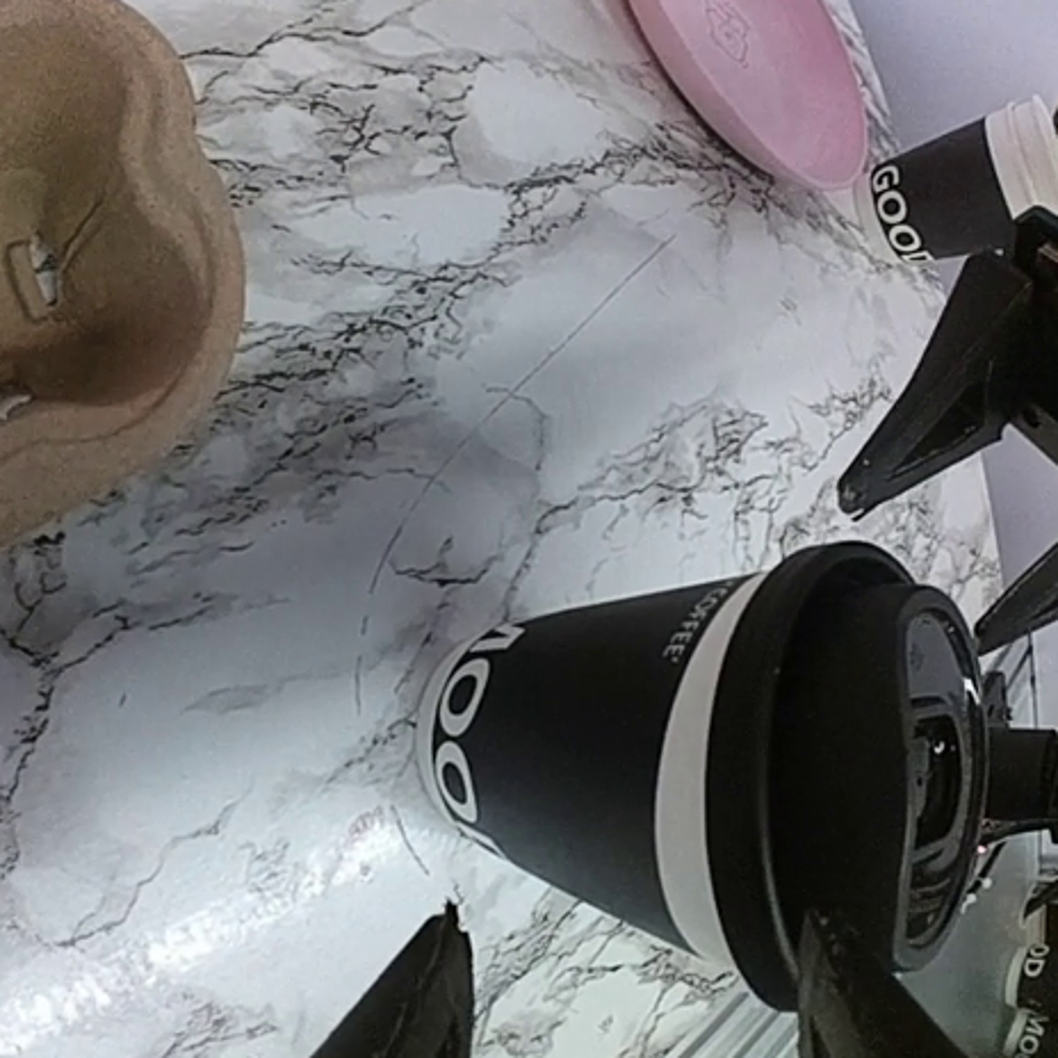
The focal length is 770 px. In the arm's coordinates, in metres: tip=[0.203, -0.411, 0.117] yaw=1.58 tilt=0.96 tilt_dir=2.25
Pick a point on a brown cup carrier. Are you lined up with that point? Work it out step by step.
Brown cup carrier: at (62, 251)
Spot straight below the gripper: (301, 811)
Offset right in the picture ≈ -0.066 m
Offset up in the picture ≈ 0.121 m
Picture right, in the arm's axes = (cos(yaw), sin(yaw)) = (cos(1.58), sin(1.58)) = (-0.009, 1.000)
Picture up, in the arm's axes = (-sin(yaw), cos(yaw)) = (-1.000, -0.009)
Move = offset right · picture right + offset up · picture up = -0.066 · (-0.009, 1.000) + 0.121 · (-1.000, -0.009) = (-0.120, -0.067) m
Target = tip + move = (0.203, -0.411) + (-0.120, -0.067) = (0.083, -0.478) m
Distance to move = √((-0.120)² + (-0.067)²) = 0.137 m
Lined up (within 0.02 m)? 0.137 ≥ 0.02, so no
